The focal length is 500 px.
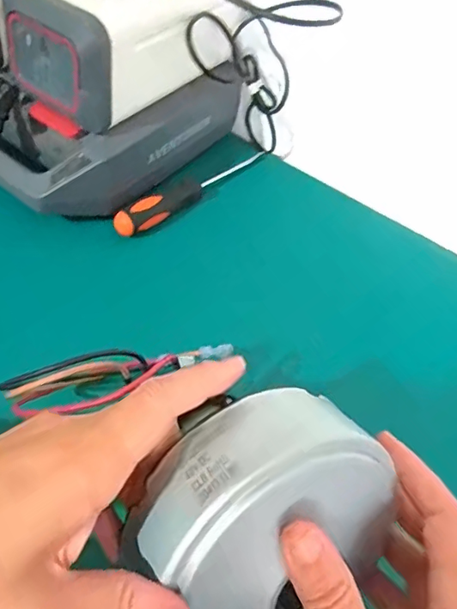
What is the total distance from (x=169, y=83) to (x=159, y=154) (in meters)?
0.061

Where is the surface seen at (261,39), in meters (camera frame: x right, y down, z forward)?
(0.032, -0.258, 0.460)

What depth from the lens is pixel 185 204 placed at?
0.450m

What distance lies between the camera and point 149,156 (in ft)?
1.349

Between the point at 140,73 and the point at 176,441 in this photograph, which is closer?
the point at 176,441

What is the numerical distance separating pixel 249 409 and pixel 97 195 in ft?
0.805

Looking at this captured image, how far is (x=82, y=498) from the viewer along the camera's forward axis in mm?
174

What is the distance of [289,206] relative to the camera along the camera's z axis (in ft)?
1.612

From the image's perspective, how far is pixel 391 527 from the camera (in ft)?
0.902

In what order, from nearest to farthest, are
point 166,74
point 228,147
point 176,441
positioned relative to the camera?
point 176,441, point 166,74, point 228,147

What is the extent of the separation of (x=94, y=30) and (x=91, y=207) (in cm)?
13.9

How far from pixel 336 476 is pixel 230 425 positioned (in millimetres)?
47

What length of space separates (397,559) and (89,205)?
308mm

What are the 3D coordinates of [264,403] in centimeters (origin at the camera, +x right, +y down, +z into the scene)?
(1.4, 4.1, 22.8)

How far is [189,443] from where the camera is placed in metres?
0.215

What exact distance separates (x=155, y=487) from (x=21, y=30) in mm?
324

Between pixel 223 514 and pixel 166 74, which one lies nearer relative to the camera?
pixel 223 514

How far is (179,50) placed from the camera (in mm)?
383

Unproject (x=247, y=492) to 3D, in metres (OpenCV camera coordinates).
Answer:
(0.006, 0.067, 0.199)

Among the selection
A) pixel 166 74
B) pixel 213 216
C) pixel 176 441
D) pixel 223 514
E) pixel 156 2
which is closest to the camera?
pixel 223 514

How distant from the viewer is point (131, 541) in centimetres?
21.3

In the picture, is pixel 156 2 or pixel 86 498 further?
pixel 156 2

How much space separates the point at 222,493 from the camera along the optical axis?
19.6 cm
